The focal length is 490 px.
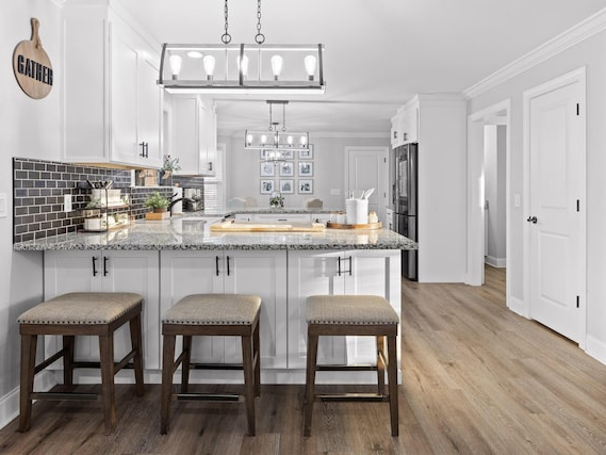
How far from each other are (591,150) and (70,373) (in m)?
3.78

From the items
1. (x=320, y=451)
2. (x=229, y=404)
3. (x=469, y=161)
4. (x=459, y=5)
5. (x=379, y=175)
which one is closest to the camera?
(x=320, y=451)

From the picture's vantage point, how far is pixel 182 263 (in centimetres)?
280

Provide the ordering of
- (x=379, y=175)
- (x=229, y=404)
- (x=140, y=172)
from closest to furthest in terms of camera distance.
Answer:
(x=229, y=404) → (x=140, y=172) → (x=379, y=175)

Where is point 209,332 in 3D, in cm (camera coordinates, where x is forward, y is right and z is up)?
(231, -44, -50)

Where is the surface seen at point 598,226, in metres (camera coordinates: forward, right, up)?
(3.51, 2.11, 0.01)

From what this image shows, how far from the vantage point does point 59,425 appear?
95.5 inches

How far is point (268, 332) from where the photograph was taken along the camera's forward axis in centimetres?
284

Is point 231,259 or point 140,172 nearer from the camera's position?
point 231,259

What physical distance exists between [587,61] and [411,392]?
2750 mm

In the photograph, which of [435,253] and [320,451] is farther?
[435,253]

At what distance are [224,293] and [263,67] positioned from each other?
9.31 ft

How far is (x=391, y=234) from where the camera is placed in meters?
3.06

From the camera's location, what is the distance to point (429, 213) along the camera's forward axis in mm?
6326

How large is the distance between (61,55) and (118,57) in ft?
1.08

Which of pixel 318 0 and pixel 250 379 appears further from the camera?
pixel 318 0

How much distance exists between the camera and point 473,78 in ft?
17.6

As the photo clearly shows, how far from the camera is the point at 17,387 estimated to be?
2598 mm

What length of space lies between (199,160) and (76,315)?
3.43 meters

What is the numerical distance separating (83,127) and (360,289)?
1944 mm

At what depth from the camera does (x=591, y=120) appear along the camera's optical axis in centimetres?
357

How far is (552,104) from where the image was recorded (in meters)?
4.12

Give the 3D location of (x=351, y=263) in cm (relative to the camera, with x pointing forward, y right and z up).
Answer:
(281, 28, -21)
